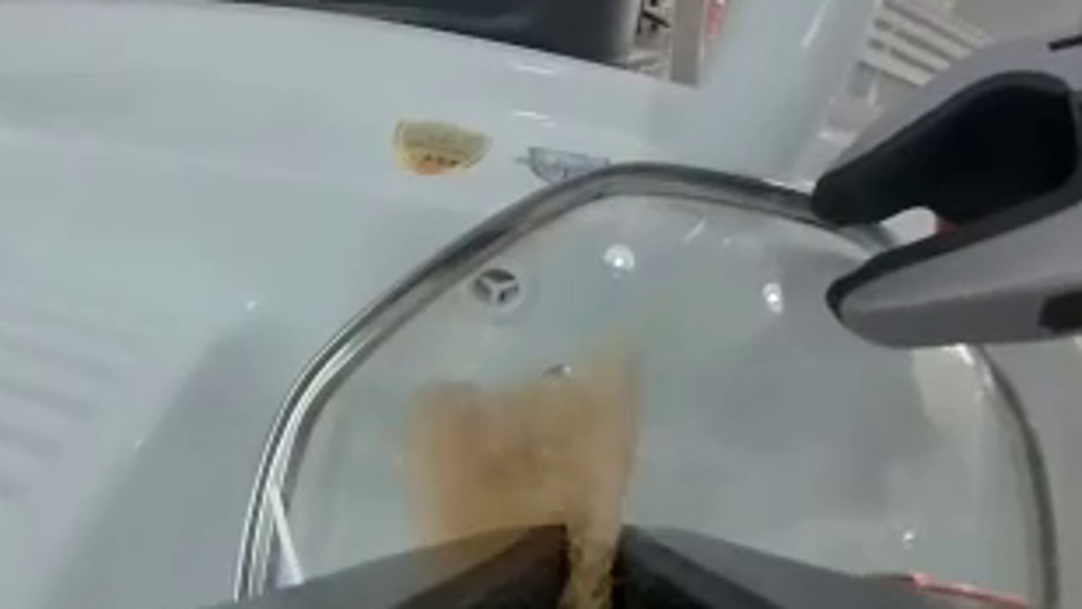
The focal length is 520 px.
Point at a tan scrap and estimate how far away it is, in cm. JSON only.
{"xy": [439, 148], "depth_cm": 21.3}
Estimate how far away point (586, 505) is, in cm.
10.1
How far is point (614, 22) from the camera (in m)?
0.456
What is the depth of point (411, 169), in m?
0.196
